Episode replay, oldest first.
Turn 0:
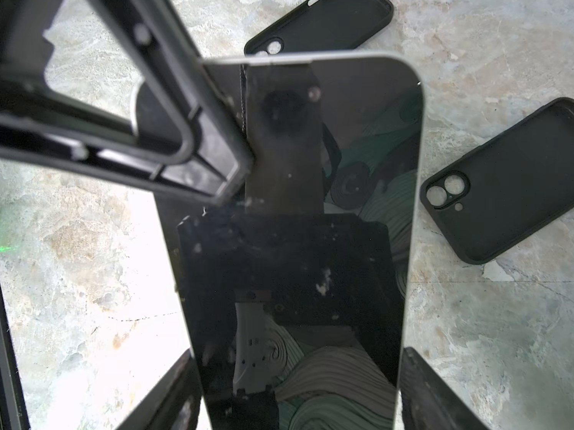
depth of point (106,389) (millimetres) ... 230
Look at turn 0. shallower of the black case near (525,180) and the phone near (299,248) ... phone
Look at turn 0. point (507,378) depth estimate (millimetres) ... 177
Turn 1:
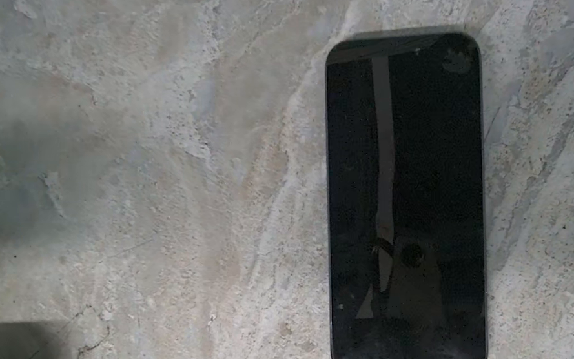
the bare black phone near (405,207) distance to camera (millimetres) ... 191
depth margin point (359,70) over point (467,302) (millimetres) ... 31
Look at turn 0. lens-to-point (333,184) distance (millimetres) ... 67
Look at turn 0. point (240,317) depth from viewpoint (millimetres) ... 80
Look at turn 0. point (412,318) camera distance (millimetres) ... 197
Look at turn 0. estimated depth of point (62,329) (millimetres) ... 251
